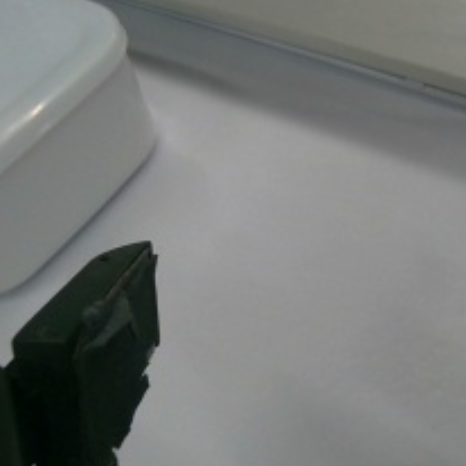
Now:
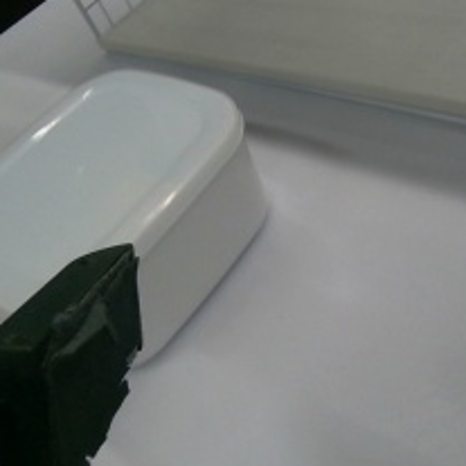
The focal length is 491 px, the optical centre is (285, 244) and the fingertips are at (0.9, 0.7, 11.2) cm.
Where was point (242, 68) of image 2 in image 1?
out of view
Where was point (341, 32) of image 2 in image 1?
out of view
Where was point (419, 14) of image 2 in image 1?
out of view
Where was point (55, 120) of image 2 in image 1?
out of view
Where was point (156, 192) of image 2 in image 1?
[21, 103]
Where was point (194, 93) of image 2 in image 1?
[74, 4]
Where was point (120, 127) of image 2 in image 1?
out of view
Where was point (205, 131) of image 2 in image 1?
[83, 45]
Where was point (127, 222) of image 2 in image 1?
out of view
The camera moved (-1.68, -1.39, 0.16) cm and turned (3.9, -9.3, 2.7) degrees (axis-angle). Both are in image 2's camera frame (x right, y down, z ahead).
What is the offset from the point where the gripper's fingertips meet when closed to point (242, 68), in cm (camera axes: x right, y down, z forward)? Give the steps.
Match in image 1: out of view, so can't triangulate
Depth: about 31.6 cm
Right of the camera = (x - centre x) * depth / focal length = (242 - 285) * 31.6 / 491 = -2.8 cm
Down from the camera = (y - centre y) * depth / focal length = (68 - 244) * 31.6 / 491 = -11.3 cm
Offset = (right, down, depth) - fingertips = (-2.8, -11.3, 31.6) - (0.9, 0.7, 11.2) = (-3.7, -12.0, 20.4) cm
Would closing now pinch that exact spot? no
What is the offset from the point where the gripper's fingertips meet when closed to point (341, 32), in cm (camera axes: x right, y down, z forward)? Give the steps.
Match in image 1: out of view, so can't triangulate
Depth: about 30.4 cm
Right of the camera = (x - centre x) * depth / focal length = (341 - 285) * 30.4 / 491 = 3.5 cm
Down from the camera = (y - centre y) * depth / focal length = (32 - 244) * 30.4 / 491 = -13.1 cm
Offset = (right, down, depth) - fingertips = (3.5, -13.1, 30.4) - (0.9, 0.7, 11.2) = (2.6, -13.8, 19.2) cm
Would closing now pinch that exact spot? no
